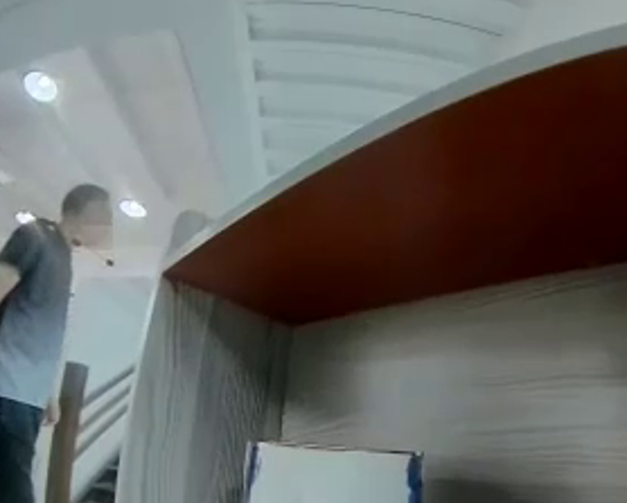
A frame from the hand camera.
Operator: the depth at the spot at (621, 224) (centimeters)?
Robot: roughly 13.4 centimeters
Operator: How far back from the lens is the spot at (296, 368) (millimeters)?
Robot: roughly 282 millimeters
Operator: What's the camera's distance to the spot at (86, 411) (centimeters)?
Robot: roughly 243.7 centimeters
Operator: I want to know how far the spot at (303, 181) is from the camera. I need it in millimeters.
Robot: roughly 156 millimeters
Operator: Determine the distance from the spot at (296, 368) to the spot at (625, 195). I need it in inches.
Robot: roughly 10.1 inches
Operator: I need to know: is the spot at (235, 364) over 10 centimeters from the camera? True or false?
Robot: true
